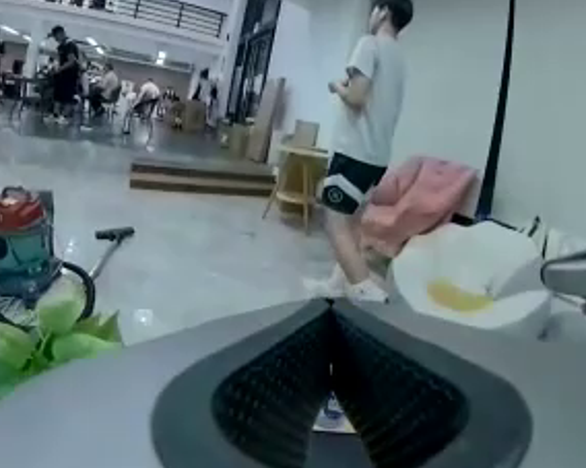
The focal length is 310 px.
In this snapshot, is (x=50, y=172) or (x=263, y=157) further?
(x=263, y=157)

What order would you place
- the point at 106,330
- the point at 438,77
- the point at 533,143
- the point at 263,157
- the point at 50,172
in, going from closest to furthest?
the point at 106,330 → the point at 533,143 → the point at 438,77 → the point at 50,172 → the point at 263,157

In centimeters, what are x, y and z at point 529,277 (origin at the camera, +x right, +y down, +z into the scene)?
(123.2, 29.4, 144.0)

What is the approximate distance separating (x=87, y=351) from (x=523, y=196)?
2350 millimetres

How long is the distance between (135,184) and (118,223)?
3.447 feet

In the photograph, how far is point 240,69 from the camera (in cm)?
526.1

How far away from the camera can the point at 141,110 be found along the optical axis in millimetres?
4661

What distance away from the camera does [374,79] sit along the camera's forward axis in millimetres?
1226

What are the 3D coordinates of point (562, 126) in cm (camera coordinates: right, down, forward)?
(170.7, -58.6, 148.6)

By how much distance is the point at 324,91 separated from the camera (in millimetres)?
3440

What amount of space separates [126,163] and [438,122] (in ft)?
11.12

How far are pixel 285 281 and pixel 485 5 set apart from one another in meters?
2.54

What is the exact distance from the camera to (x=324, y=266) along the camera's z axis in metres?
2.23

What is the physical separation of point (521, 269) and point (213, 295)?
1.65 m

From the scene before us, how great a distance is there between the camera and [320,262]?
227.9cm

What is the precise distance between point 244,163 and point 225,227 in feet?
5.97

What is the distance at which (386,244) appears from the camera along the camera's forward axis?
6.459 ft

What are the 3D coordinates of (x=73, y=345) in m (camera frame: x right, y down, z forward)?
(-0.181, 0.100, 0.241)

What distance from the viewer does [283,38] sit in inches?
170.74

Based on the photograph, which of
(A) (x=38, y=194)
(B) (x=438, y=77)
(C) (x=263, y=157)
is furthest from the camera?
(C) (x=263, y=157)

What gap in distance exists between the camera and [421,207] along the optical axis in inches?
74.56

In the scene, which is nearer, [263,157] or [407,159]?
[407,159]
